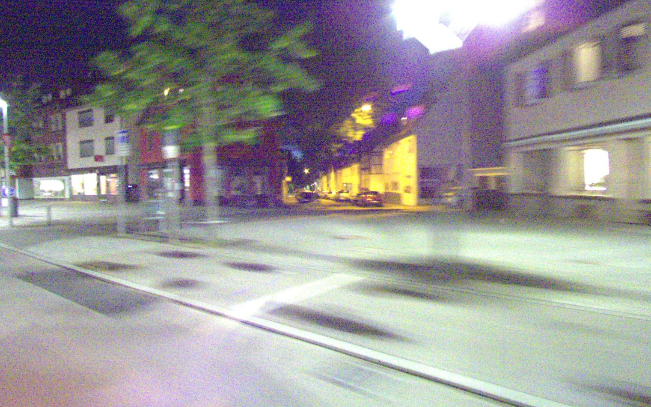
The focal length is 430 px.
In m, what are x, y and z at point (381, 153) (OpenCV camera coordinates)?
(7.31, -6.35, 55.77)

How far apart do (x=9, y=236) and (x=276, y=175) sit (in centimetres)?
2247

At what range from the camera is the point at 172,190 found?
11.2 m

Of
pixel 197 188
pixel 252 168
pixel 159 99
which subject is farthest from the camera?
pixel 252 168

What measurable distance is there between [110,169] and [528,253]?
36596 millimetres

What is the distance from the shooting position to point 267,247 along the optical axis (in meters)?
9.38

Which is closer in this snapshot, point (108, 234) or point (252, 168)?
point (108, 234)

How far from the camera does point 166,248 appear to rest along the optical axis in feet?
31.8

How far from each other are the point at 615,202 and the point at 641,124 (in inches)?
99.3

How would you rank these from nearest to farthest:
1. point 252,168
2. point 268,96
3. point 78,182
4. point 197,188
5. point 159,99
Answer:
1. point 268,96
2. point 159,99
3. point 197,188
4. point 252,168
5. point 78,182

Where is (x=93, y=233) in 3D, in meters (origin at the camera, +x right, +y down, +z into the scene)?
(-7.24, 0.89, 13.18)

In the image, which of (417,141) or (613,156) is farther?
(417,141)

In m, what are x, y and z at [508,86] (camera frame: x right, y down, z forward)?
(8.61, -5.37, 20.09)

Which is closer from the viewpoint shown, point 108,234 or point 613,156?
point 108,234

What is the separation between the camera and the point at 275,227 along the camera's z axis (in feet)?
44.3

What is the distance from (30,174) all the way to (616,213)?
172 feet

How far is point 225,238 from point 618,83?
42.2ft

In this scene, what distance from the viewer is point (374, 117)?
31.1m

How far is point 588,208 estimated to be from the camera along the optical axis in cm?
1525

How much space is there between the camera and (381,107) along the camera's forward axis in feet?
98.6

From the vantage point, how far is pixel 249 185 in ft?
105

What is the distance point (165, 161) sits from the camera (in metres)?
29.8

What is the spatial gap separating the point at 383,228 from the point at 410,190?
2547 centimetres
